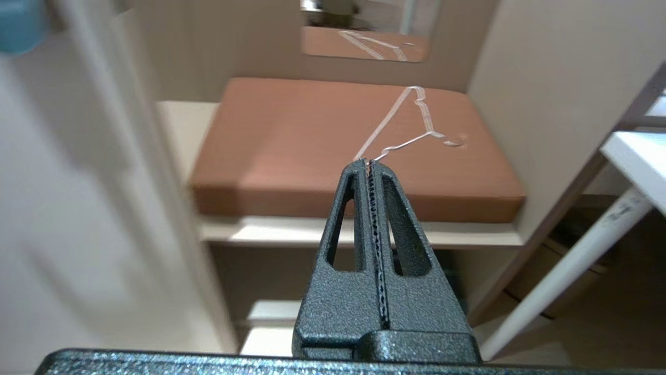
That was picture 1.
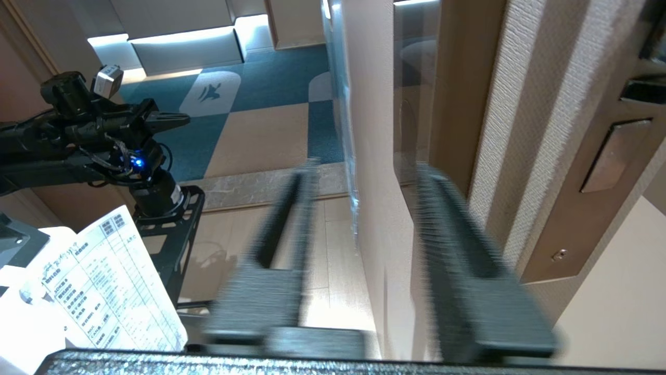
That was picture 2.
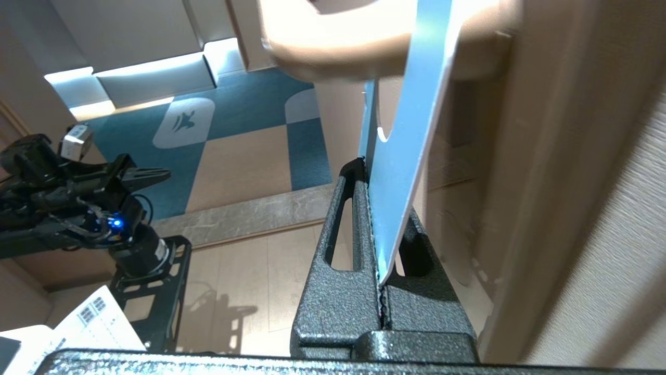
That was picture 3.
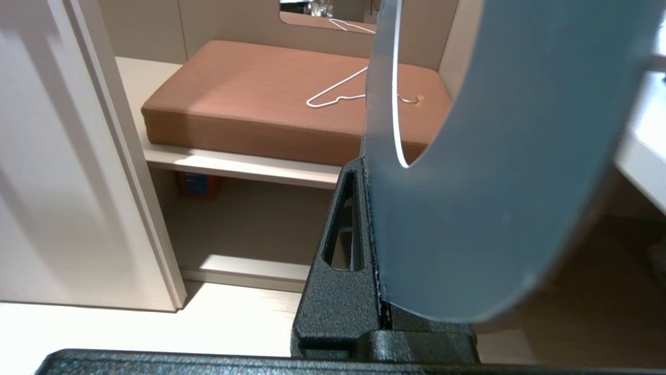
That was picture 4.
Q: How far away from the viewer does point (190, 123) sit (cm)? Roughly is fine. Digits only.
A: 69
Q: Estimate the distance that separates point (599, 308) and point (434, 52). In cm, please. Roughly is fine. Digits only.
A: 96
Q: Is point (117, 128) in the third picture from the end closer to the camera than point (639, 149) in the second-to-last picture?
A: No
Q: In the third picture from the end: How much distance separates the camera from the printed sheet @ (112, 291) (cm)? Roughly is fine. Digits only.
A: 44
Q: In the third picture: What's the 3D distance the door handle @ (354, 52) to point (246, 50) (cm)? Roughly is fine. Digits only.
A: 341
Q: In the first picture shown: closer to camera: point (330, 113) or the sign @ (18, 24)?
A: sign @ (18, 24)
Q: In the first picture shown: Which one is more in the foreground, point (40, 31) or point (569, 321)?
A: point (40, 31)
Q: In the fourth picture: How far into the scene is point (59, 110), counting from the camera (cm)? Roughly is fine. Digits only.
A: 51
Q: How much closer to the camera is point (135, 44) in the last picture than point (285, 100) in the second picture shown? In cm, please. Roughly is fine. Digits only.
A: 135
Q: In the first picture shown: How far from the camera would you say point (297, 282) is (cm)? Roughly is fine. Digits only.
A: 100
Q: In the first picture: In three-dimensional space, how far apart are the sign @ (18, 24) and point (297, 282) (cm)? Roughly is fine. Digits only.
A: 87
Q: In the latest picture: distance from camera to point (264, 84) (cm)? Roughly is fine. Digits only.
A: 79
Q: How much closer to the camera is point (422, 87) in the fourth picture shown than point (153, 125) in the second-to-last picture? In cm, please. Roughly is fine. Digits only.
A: 176
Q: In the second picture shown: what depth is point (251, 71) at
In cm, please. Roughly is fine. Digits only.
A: 291
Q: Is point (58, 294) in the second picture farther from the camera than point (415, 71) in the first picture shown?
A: No
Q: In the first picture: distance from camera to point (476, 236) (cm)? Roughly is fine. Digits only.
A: 72
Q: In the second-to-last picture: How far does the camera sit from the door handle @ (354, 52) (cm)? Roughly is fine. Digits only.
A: 9
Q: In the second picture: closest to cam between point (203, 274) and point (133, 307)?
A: point (133, 307)
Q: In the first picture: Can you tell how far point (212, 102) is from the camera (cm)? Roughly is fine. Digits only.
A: 101
